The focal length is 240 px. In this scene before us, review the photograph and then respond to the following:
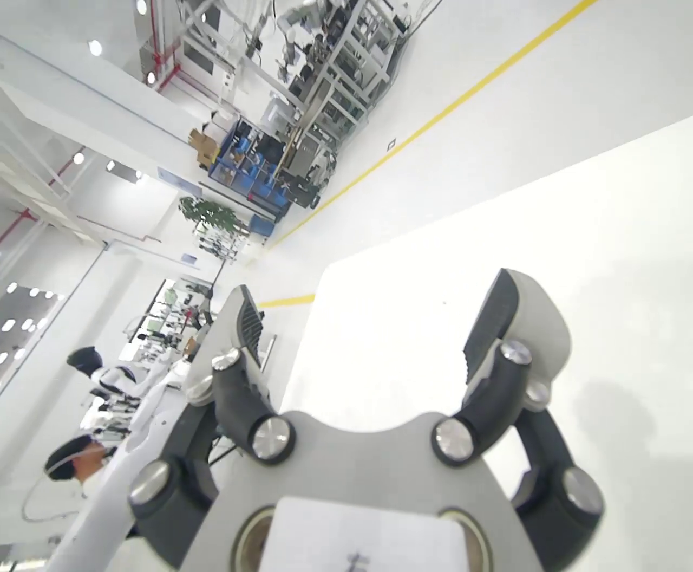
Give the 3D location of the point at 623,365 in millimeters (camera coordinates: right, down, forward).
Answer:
(230, 88, 217)

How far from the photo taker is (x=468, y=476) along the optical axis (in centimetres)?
5.2

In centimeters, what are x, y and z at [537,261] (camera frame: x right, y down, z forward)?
(22.0, -0.8, 31.0)

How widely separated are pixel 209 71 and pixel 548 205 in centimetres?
747.0

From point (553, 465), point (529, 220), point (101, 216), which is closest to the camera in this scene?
point (553, 465)

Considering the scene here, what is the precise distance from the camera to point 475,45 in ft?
6.376

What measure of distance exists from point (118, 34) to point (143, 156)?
272.2 cm

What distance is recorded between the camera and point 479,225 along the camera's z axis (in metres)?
0.408

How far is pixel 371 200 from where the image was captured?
7.463ft

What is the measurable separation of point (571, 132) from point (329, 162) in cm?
319.6

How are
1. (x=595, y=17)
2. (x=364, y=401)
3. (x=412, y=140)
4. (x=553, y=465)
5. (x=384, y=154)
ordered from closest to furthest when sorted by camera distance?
1. (x=553, y=465)
2. (x=364, y=401)
3. (x=595, y=17)
4. (x=412, y=140)
5. (x=384, y=154)

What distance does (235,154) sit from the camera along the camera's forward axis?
3842 millimetres

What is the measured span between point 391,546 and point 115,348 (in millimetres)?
7329

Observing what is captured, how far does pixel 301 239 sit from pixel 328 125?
1769mm

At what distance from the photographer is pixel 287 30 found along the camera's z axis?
2863 millimetres

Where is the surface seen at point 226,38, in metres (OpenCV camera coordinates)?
(-1.812, -2.937, 3.097)

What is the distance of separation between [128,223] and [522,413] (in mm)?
7304

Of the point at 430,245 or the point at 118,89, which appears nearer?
the point at 430,245

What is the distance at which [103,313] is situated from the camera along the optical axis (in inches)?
195.22

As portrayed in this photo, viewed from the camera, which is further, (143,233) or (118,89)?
(143,233)

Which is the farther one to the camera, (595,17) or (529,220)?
(595,17)

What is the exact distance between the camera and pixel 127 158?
3.679m

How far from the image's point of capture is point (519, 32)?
1.582 meters
